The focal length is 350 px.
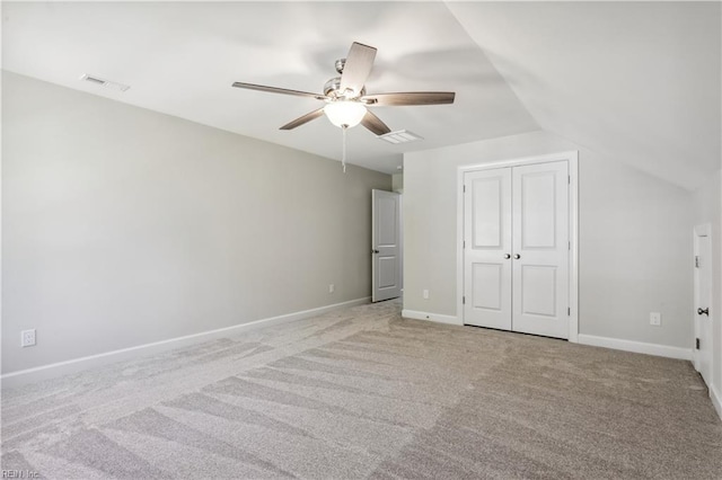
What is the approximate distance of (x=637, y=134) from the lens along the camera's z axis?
241 centimetres

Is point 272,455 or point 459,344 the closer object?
point 272,455

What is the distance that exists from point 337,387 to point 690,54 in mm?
2642

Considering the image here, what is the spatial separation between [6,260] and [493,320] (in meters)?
4.77

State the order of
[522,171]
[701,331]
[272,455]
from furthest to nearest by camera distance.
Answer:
[522,171], [701,331], [272,455]

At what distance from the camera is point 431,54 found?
2.31 m

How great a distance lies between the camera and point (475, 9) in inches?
66.5

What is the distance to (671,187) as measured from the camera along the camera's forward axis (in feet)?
11.2

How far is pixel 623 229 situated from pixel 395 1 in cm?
329

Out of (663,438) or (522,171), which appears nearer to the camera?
(663,438)

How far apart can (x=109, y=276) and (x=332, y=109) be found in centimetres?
258

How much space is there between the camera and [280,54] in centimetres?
234

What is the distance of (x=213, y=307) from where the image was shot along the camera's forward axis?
13.2 ft

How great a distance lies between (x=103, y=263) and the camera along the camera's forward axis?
10.4 feet

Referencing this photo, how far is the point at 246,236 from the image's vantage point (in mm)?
4363

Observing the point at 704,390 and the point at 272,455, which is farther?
the point at 704,390

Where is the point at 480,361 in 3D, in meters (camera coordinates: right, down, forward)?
(1.10, 1.12, 3.27)

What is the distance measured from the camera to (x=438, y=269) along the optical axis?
4883 millimetres

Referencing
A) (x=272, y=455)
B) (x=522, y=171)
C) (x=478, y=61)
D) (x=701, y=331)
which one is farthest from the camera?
(x=522, y=171)

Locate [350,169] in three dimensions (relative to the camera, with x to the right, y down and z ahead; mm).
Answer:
(-179, -1181, 5906)

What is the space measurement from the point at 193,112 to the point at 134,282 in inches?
69.1

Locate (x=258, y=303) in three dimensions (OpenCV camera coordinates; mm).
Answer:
(-1306, 815, 4512)

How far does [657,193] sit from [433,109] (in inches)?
92.5
